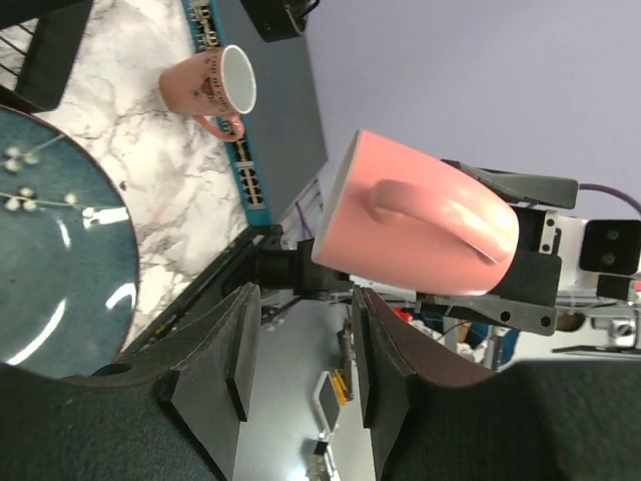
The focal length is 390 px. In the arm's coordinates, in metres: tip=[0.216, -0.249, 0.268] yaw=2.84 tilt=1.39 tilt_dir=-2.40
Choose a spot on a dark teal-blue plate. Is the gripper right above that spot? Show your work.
Dark teal-blue plate: at (70, 275)
Where the gripper would land: left of the picture
Error right in the picture ≈ 0.066 m
Error up in the picture ≈ 0.015 m
Picture right, in the arm's axes = (cos(yaw), sin(yaw)) = (cos(2.84), sin(2.84)) = (-0.955, 0.297)
Picture up, in the arm's axes = (-sin(yaw), cos(yaw)) = (-0.297, -0.955)
Move = error right × picture right + error up × picture up = 0.066 × (-0.955, 0.297) + 0.015 × (-0.297, -0.955) = (-0.067, 0.005) m
Goal = tip + move = (0.216, -0.249) + (-0.067, 0.005) = (0.149, -0.244) m
Length of the move = √((-0.067)² + 0.005²) = 0.067 m
Lined up (within 0.02 m)? 0.067 ≥ 0.02, so no
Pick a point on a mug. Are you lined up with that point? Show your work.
Mug: at (404, 234)
Where the gripper would land: left of the picture
Error right in the picture ≈ 0.059 m
Error up in the picture ≈ 0.030 m
Picture right, in the arm's axes = (cos(yaw), sin(yaw)) = (cos(2.84), sin(2.84)) = (-0.955, 0.297)
Picture up, in the arm's axes = (-sin(yaw), cos(yaw)) = (-0.297, -0.955)
Move = error right × picture right + error up × picture up = 0.059 × (-0.955, 0.297) + 0.030 × (-0.297, -0.955) = (-0.065, -0.011) m
Goal = tip + move = (0.216, -0.249) + (-0.065, -0.011) = (0.151, -0.260) m
Length of the move = √((-0.065)² + (-0.011)²) = 0.066 m
Lined up (within 0.02 m)? 0.066 ≥ 0.02, so no
